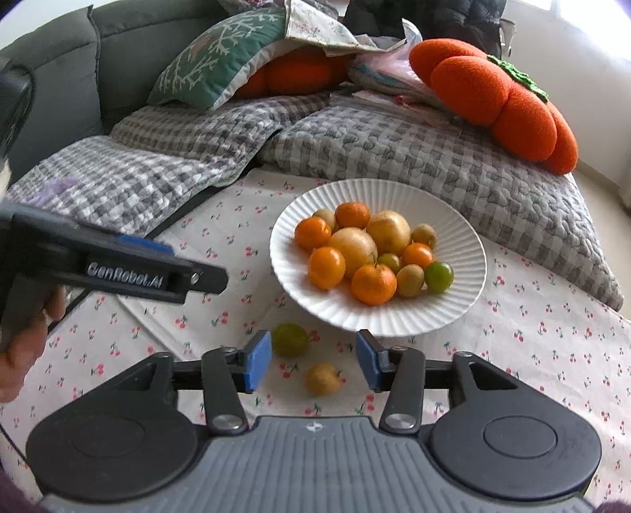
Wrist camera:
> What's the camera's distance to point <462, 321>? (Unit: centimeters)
~25.2 cm
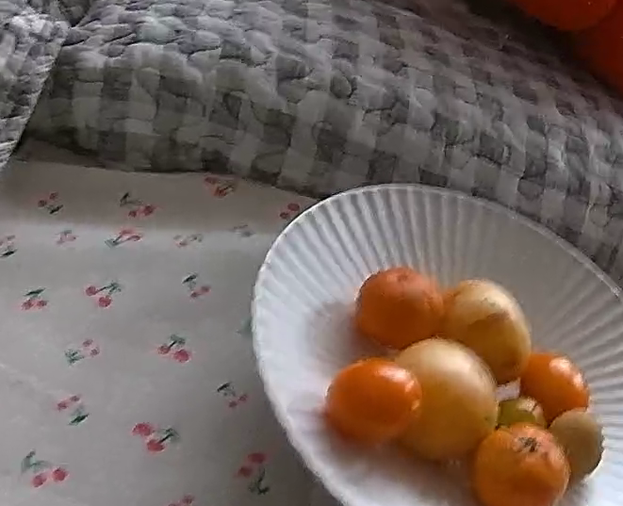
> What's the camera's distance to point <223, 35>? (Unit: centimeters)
~37.3 cm
